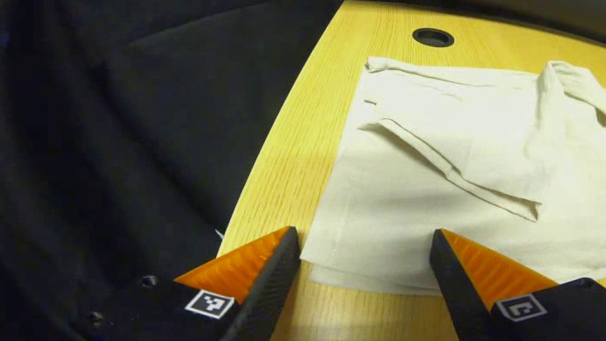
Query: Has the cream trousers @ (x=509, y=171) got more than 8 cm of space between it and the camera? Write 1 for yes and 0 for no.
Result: 1
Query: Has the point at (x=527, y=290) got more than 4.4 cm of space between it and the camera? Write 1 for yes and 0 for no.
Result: 1
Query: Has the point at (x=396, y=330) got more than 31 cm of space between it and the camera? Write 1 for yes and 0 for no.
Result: 0
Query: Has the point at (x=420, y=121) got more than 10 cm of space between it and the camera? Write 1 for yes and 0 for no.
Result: 1
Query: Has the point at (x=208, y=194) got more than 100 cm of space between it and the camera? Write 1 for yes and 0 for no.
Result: 0
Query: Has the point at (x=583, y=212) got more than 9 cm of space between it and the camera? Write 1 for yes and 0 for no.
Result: 1
